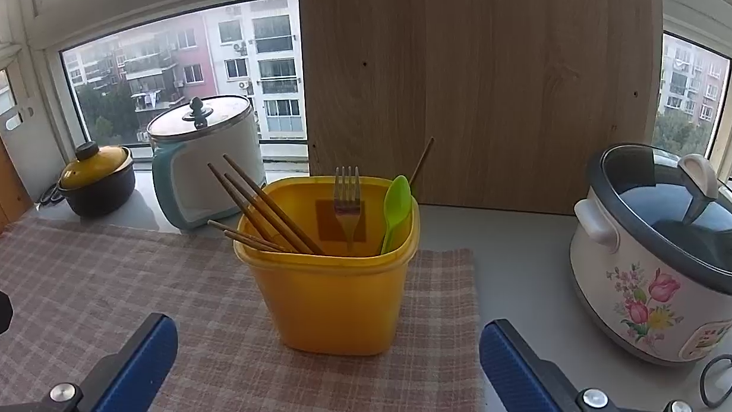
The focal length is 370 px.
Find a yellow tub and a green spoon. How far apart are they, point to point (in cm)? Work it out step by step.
Yellow tub: pixel (337, 305), depth ≈ 28.6 cm
Green spoon: pixel (397, 206), depth ≈ 31.0 cm
Gap across the image ≈ 9.5 cm
Depth gap = 31.0 - 28.6 = 2.4 cm
Straight-line distance = √(gap across the image² + depth gap²) = √(9.5² + 2.4²) = 9.8 cm
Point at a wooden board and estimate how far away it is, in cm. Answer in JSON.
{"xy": [516, 48], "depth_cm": 40.7}
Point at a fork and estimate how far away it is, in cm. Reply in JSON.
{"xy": [347, 192], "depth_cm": 33.3}
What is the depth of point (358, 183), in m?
0.334
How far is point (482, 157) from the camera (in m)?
0.489
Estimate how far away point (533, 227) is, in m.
0.474
